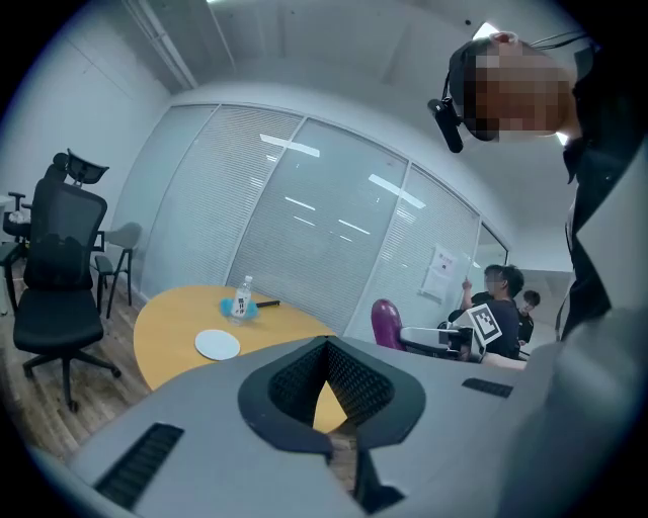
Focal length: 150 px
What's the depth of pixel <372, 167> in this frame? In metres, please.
It's roughly 1.229 metres from the lens.

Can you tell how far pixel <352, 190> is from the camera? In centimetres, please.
Estimated at 122.0 centimetres.

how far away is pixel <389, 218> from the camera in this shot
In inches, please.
Approximately 48.9 inches.

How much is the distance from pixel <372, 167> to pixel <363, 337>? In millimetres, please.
Somewhere around 1526 millimetres.

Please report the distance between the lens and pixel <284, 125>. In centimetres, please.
Close to 118.0 centimetres.

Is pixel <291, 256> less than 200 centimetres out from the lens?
yes

